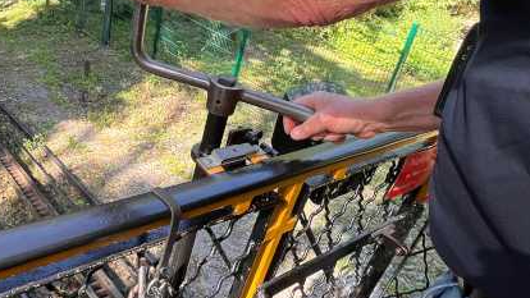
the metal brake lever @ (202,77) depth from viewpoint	1007 millimeters.
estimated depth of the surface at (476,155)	766 millimeters.
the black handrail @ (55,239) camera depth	794 millimeters.
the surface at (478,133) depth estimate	765 millimeters.
